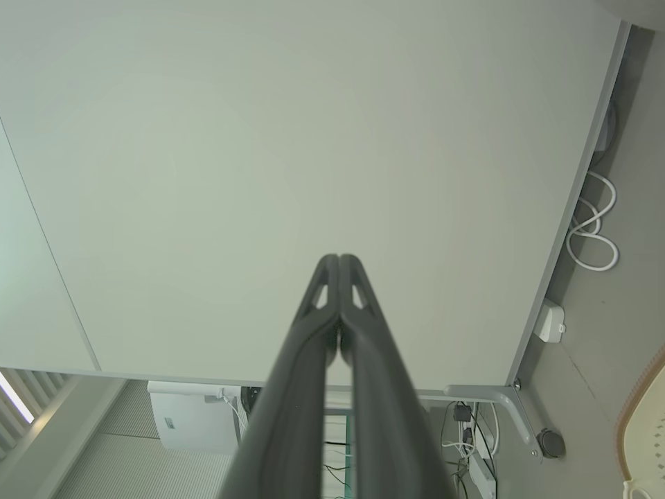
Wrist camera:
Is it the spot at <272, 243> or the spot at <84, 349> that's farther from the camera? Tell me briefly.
The spot at <84, 349> lies farther out.

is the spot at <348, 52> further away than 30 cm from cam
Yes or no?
Yes.

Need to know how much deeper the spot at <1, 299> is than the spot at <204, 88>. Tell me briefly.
Looks like 28.2 cm.

